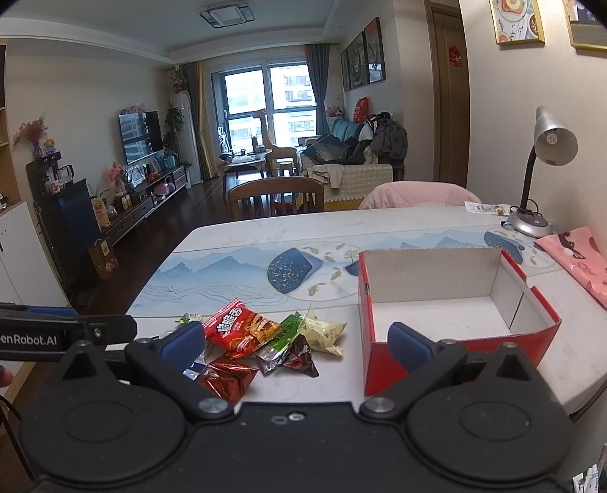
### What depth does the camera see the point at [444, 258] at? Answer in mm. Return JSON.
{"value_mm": 450}

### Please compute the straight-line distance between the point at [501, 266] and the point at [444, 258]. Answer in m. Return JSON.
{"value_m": 0.12}

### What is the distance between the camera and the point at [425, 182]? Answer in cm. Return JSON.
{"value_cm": 103}

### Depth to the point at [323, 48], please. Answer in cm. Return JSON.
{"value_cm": 384}

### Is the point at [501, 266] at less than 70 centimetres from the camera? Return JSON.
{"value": true}

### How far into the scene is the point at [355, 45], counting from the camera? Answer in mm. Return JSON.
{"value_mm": 2777}

